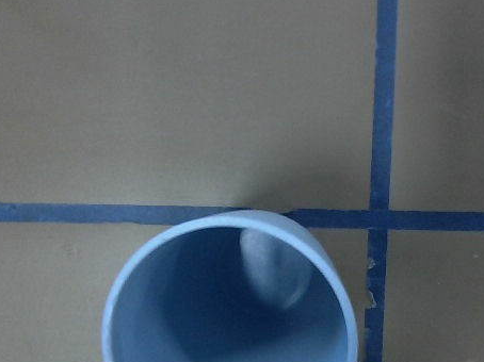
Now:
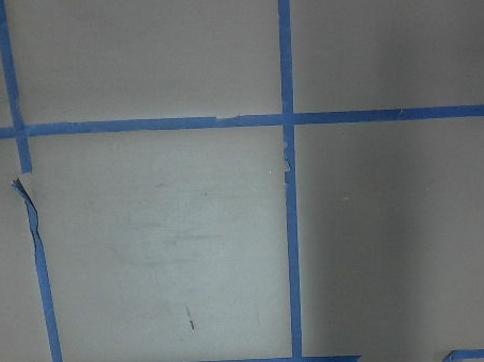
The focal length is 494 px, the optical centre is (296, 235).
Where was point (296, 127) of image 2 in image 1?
[392, 233]
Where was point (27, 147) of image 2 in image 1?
out of view
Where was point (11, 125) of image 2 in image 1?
out of view
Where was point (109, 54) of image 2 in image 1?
[77, 93]
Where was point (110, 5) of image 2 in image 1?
[85, 11]
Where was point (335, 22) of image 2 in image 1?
[475, 59]
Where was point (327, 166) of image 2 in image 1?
[441, 303]
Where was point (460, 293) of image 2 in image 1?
out of view
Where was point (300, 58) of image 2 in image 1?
[408, 116]
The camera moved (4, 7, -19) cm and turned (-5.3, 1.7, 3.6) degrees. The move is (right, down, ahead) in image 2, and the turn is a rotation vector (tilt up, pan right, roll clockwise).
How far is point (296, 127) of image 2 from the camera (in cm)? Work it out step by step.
Match in image 1: (392, 233)
Lens distortion: small
Without the rotation = (392, 233) rotated by (5.3, -1.7, -3.6) degrees = (376, 182)
Parallax in x = 376 - 296 = 80 px
Pixels from centre = 376 - 296 = 80 px
Depth = (focal length · move right - pixels from centre · move ahead) / parallax = (494 · 4 - 80 · (-19)) / 80 = (1976 - (-1520)) / 80 = 3496 / 80 = 43.7 cm
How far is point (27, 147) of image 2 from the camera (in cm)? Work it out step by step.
Match in image 1: out of view, so can't triangulate
Depth by eye ≈ 44.4 cm
